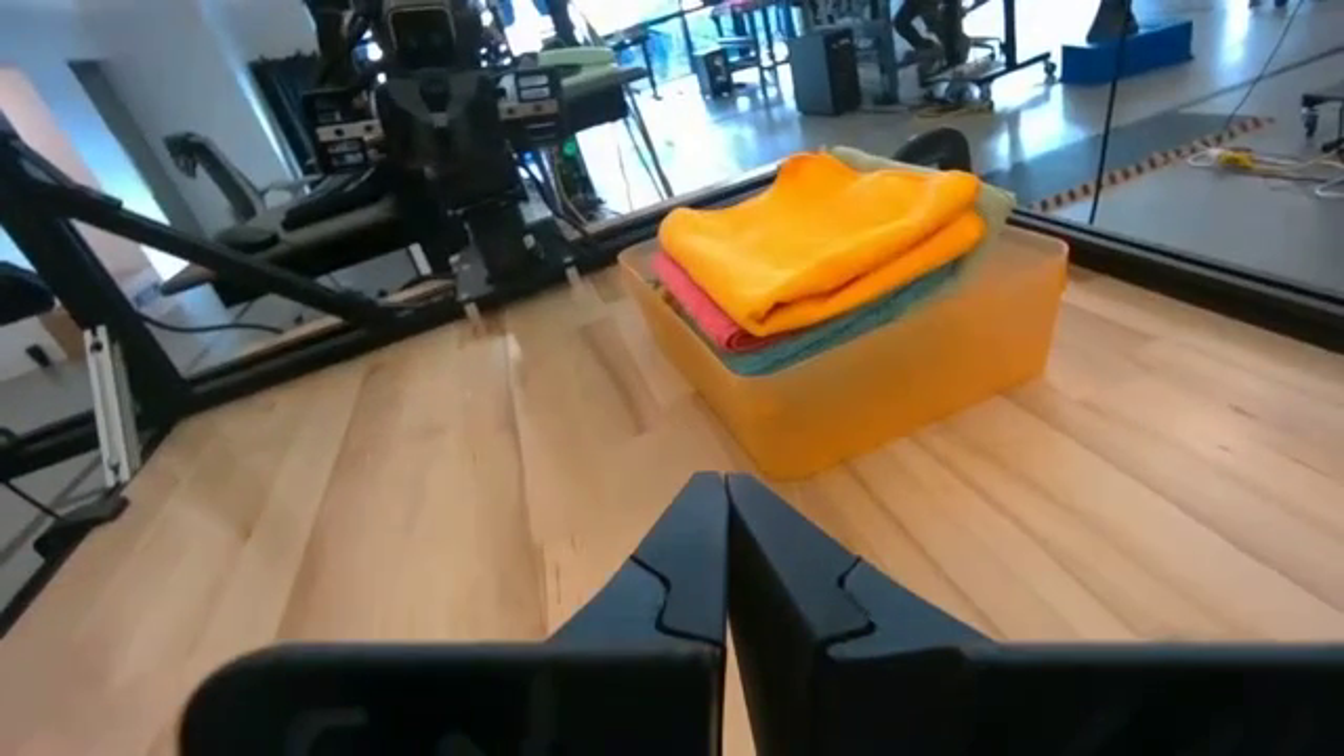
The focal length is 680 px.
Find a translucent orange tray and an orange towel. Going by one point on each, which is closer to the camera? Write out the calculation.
Translucent orange tray: at (809, 416), depth: about 32.4 cm
Orange towel: at (809, 250), depth: about 38.1 cm
Compare the depths: 32.4 < 38.1
Closer to the camera: translucent orange tray
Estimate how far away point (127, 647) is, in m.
0.367
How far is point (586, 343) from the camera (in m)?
0.553
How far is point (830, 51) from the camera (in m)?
4.589
